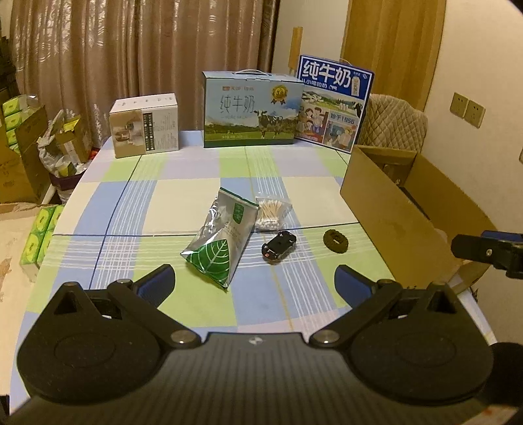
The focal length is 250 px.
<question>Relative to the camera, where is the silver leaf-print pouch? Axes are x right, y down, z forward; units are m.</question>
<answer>(-0.048, 0.051, 0.359)</answer>
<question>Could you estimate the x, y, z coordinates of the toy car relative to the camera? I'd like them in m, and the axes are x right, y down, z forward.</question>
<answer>(0.039, 0.060, 0.390)</answer>
